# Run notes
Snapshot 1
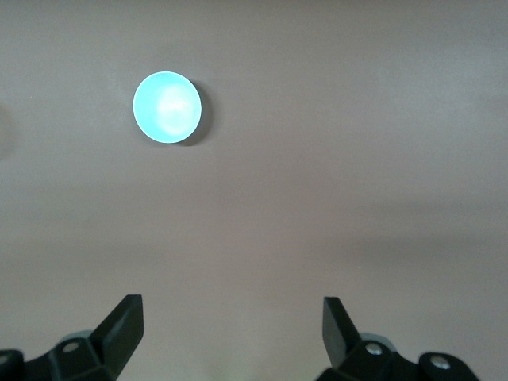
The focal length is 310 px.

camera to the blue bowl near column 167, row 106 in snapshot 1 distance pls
56.5 centimeters or so.
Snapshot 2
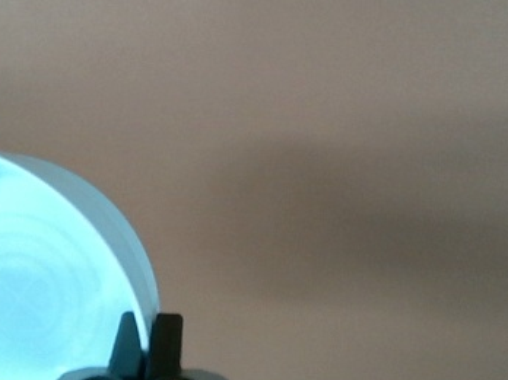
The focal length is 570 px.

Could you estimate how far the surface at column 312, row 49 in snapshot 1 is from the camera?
The surface at column 312, row 49 in snapshot 1 sits about 53.7 centimeters away.
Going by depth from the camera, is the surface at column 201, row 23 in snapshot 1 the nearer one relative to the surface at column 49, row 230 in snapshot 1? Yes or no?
Yes
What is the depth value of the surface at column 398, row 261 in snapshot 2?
Estimated at 46.0 centimeters.
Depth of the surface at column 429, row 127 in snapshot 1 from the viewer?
54.7 centimeters from the camera.
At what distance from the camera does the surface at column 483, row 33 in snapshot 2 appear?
Around 40.7 centimeters.
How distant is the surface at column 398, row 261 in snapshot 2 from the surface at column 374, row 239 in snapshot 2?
About 2.6 centimeters, straight-line.
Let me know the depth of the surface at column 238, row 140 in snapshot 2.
The depth is 44.0 centimeters.
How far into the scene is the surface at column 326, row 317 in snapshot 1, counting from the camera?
The camera is 13.9 centimeters from the surface at column 326, row 317 in snapshot 1.
